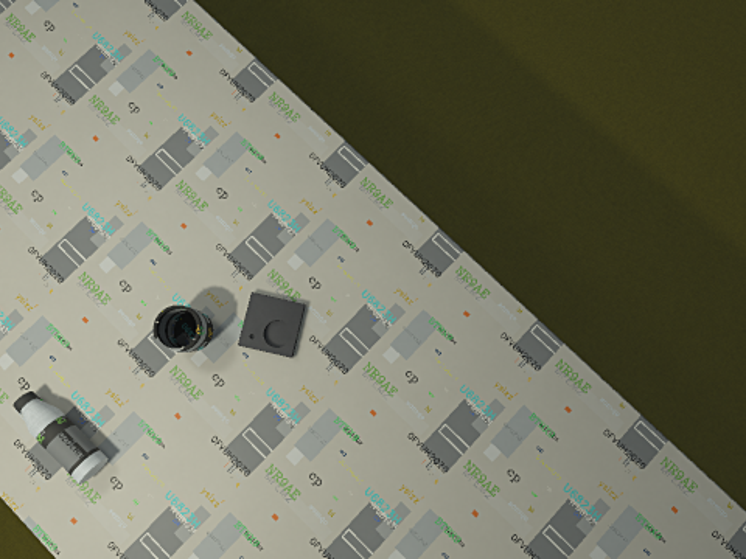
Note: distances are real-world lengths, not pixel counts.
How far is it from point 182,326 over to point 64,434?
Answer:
20.5 centimeters.
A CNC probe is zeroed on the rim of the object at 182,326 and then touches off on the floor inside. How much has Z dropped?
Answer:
6.6 centimeters.
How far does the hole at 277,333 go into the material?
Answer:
0.9 centimeters.
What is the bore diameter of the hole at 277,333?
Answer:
4.0 centimeters.
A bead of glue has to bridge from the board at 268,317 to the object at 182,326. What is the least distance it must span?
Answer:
4.1 centimeters.
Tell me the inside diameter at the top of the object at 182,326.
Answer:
5.4 centimeters.
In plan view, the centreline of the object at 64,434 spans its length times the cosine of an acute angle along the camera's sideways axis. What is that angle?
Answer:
42 deg.
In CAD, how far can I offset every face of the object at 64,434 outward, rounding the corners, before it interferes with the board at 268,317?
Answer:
23.0 centimeters.
